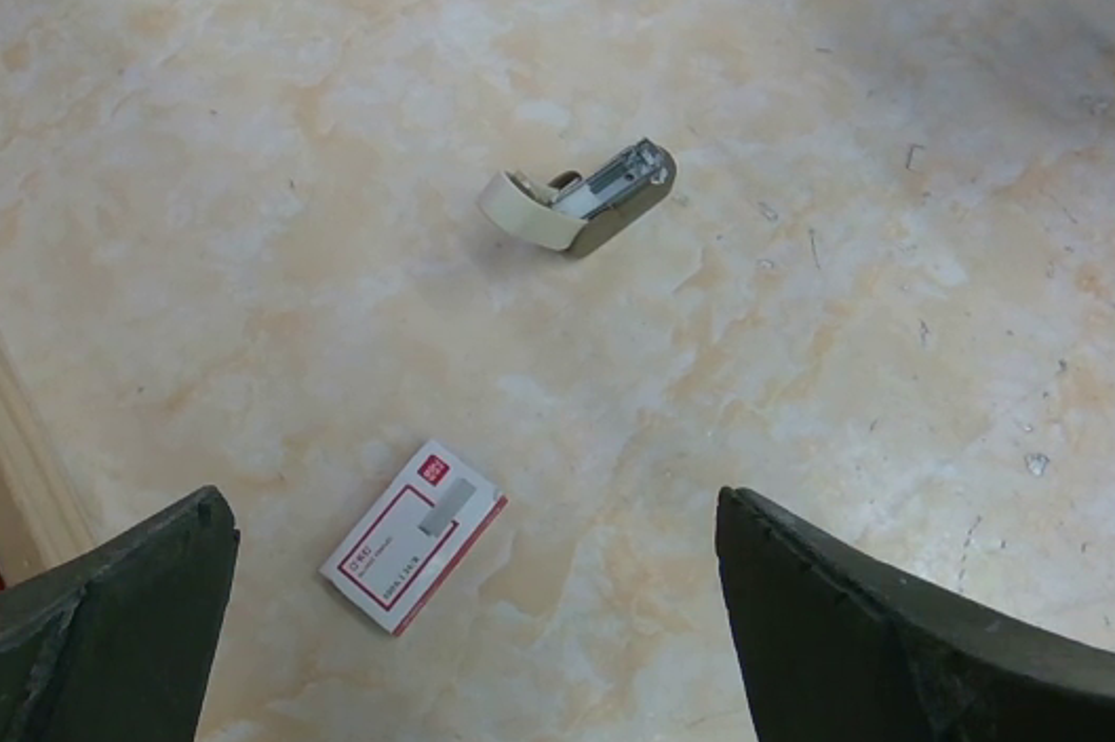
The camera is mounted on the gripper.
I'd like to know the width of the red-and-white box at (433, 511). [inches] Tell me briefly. A grasp on the red-and-white box at (433, 511) requires a jaw opening of about 1.5 in.
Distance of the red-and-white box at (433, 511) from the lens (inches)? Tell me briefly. Looking through the camera, the red-and-white box at (433, 511) is about 12.6 in away.
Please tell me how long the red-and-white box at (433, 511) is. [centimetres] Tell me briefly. At its longest, the red-and-white box at (433, 511) measures roughly 6.6 cm.
